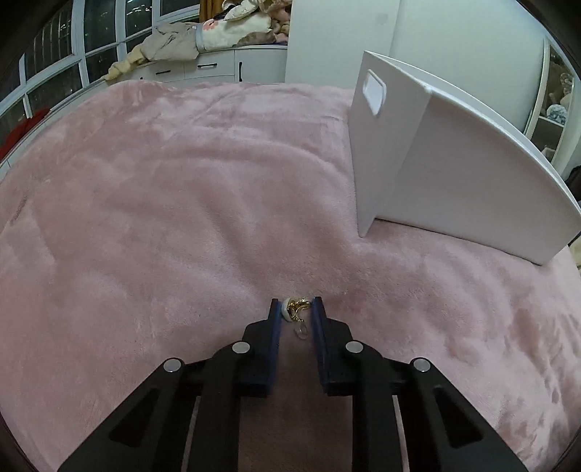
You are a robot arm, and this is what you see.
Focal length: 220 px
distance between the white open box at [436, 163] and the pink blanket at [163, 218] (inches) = 7
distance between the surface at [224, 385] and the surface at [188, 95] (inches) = 15
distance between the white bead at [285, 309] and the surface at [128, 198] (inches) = 6
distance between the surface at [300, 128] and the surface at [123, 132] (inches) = 8
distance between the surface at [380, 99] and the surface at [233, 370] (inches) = 7
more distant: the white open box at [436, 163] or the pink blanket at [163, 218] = pink blanket
